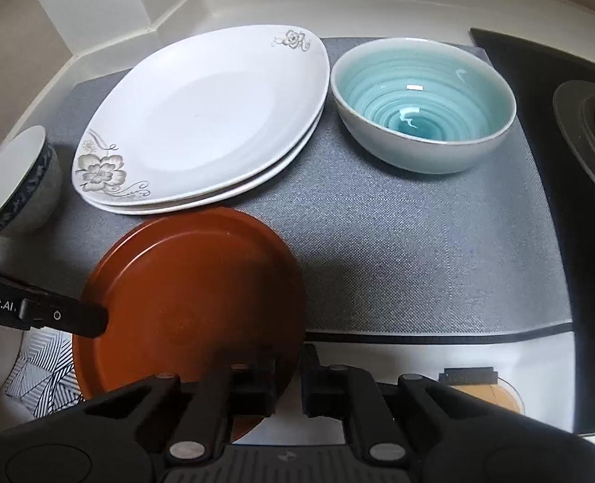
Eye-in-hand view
<question>How far off is the grey mat seen at (412, 257) from whoever took this picture?</question>
<answer>~0.183 m</answer>
<question>Next: depth of the turquoise bowl seen at (424, 105) minus depth of the spot at (373, 358).</question>
<answer>~0.075 m</answer>
<question>Estimate the distance between the camera and the spot at (299, 293).</question>
<answer>~0.158 m</answer>
<question>I want to know how far the spot at (439, 236) is from the camera.</question>
<answer>~0.187 m</answer>
<question>Guess how far the spot at (194, 322) is from the lens.</question>
<answer>~0.169 m</answer>
<question>please estimate depth for the spot at (273, 21)</question>
<answer>~0.374 m</answer>
<question>is the spot at (253, 89) nearer to camera compared to the spot at (131, 376)</question>
<answer>nope</answer>
